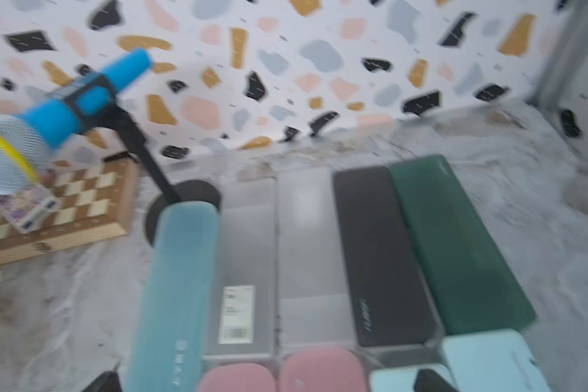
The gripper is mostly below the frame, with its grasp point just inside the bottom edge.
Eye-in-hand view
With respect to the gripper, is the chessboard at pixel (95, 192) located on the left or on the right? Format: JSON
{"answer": "left"}
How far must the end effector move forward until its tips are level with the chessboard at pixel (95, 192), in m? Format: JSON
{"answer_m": 0.355}
